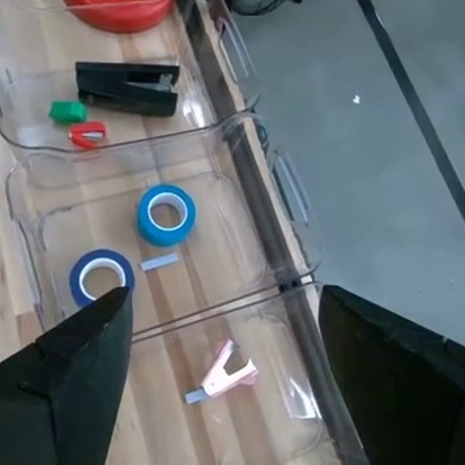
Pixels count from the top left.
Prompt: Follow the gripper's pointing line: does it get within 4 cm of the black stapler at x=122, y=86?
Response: nope

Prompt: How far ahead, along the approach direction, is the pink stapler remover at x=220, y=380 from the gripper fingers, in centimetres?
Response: 24.7 cm in the pointing direction.

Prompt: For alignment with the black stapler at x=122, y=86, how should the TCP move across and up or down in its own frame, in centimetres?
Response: It's 9.2 cm left and 4.0 cm up in the gripper's frame.

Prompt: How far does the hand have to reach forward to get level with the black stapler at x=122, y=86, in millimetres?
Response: About 411 mm.

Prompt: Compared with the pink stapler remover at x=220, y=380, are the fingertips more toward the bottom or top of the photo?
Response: The fingertips are nearer the top of the photo than the pink stapler remover at x=220, y=380.

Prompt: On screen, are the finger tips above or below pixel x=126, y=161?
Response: In the image, the finger tips are below pixel x=126, y=161.

